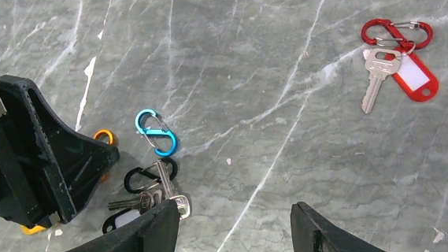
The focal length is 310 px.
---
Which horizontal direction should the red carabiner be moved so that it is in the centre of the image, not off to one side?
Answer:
left
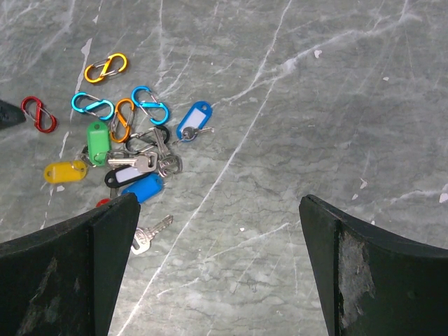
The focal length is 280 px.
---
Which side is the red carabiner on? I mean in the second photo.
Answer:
left
